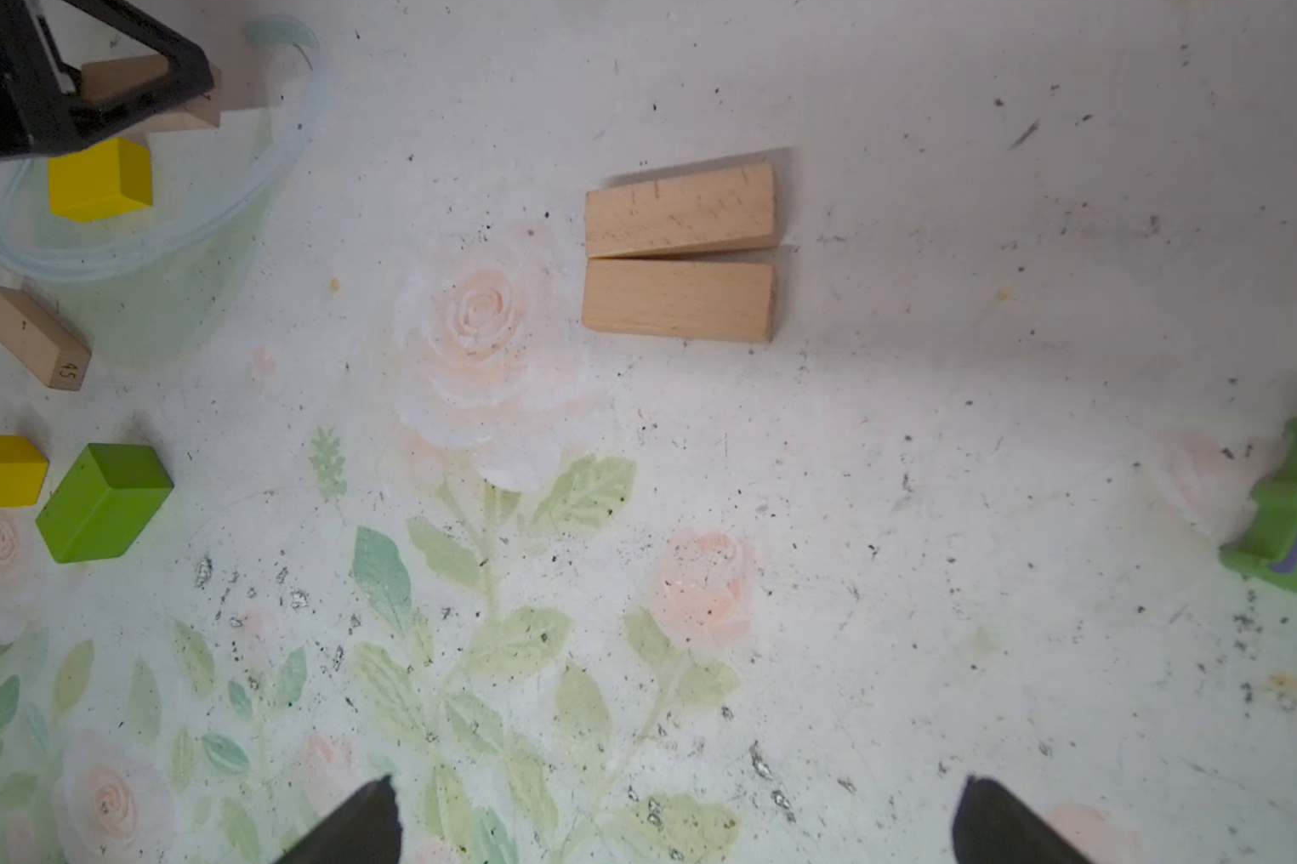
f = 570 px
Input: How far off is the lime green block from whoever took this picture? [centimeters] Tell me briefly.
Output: 29.5 cm or so.
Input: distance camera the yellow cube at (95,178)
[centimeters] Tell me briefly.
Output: Depth: 31.1 cm.
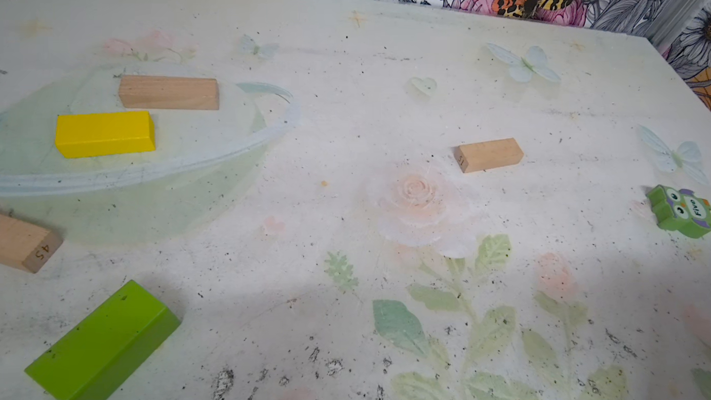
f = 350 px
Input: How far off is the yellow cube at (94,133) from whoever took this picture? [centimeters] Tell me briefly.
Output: 27.0 cm or so.
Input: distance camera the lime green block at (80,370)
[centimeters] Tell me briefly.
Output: Depth: 18.3 cm.
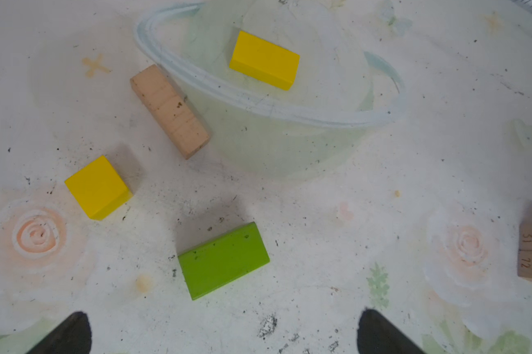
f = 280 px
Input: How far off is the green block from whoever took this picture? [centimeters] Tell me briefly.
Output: 19.4 cm or so.
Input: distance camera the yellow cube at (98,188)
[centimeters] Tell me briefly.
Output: Depth: 18.7 cm.
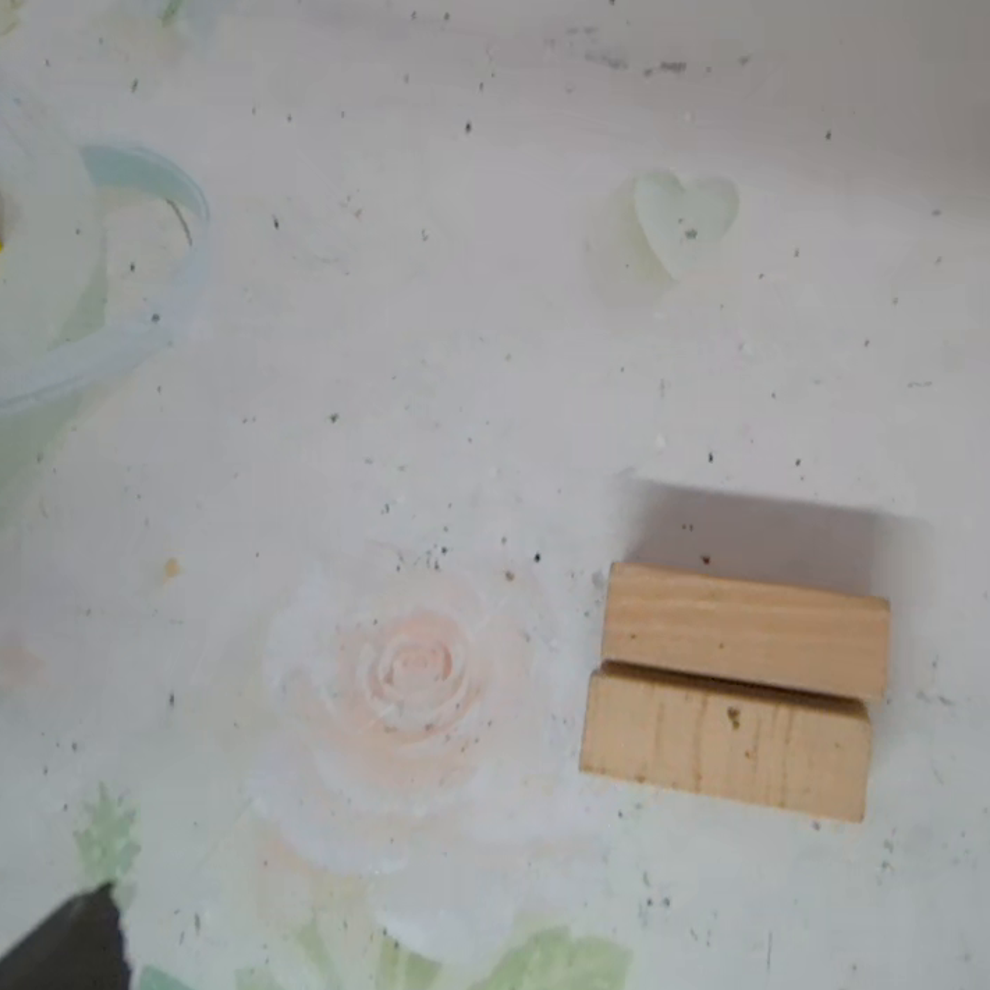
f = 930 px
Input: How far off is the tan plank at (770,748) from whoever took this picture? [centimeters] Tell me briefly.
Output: 24.5 cm or so.
